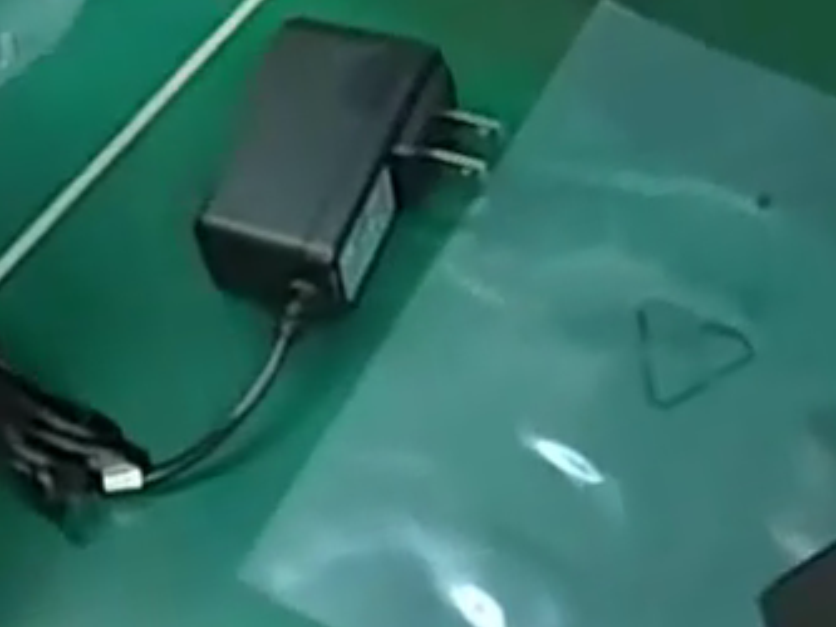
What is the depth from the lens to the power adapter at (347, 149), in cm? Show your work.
Opposite edges: (417, 39), (311, 315)
Real size parallel to the image plane ≈ 7.3 cm
Size in pixels = √((417 - 311)² + (315 - 39)²) = 296 px
Focal length ≈ 1700 px
Distance = focal length × real size / size in pixels = 1700 × 7.3 / 296 = 41.9 cm
